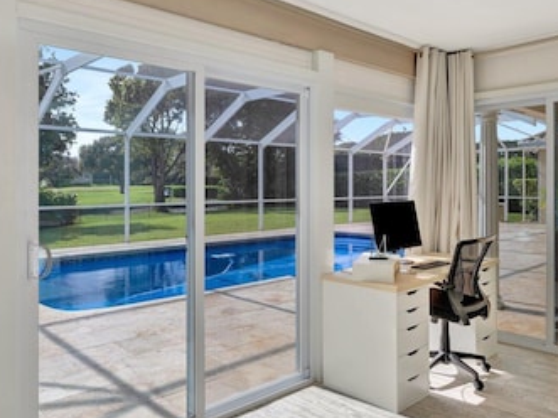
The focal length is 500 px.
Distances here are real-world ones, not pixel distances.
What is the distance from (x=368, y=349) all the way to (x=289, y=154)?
56.8 inches

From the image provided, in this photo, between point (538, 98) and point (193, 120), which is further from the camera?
point (538, 98)

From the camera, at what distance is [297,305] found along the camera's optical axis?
12.0 ft

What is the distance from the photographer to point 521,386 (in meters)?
3.45

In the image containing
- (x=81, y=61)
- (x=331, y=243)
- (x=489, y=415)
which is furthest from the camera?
(x=331, y=243)

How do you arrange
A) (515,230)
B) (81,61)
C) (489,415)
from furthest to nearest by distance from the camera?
(515,230), (489,415), (81,61)

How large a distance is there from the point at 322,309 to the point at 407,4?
7.22 ft

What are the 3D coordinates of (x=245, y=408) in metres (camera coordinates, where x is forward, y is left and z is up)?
(3.19, 0.21, -1.25)

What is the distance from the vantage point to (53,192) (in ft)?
8.06

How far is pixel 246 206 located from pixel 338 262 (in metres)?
1.03

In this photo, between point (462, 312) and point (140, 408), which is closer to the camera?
point (140, 408)

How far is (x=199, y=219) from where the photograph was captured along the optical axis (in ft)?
9.66

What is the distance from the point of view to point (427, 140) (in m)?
4.36

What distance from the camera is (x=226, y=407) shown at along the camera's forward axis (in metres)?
3.15

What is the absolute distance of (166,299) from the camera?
301cm

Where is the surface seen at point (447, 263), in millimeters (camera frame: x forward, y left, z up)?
(3879, -1329, -426)

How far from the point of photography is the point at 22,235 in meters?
2.30

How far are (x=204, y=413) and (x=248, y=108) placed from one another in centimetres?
192

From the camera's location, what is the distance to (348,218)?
14.2 ft

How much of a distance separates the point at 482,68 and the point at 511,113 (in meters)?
0.49

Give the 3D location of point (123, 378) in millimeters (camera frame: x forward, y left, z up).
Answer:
(2858, 860, -941)

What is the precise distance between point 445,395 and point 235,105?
2389 millimetres

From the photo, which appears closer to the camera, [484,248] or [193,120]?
[193,120]
